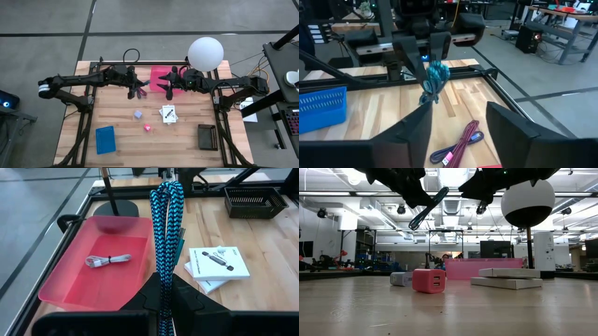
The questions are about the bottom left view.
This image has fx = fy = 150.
Does point column 156, row 292 fall at a range of less than 4.2 centimetres from the camera?
no
What depth does the camera see point column 204, row 211 at? Spell it out.
fifty-two centimetres
how far away is point column 28, row 273 from the camera in this shot
Spell it out.
one hundred forty-eight centimetres
Ranking point column 68, row 212 and point column 43, row 183 by distance from the camera, which comes out farther?
point column 43, row 183
the depth at point column 260, row 257? Spell it out.
thirty-eight centimetres
